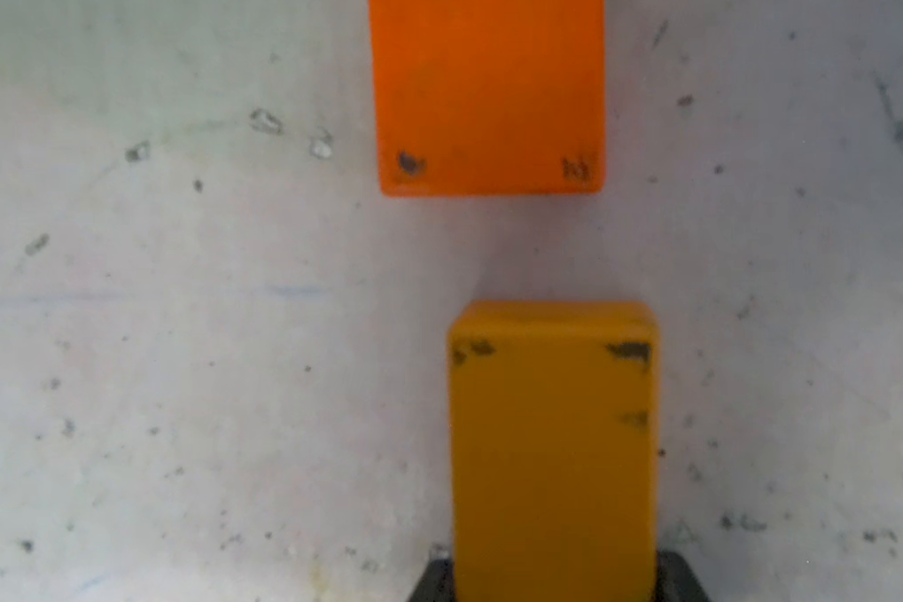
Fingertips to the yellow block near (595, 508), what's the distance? 25 millimetres
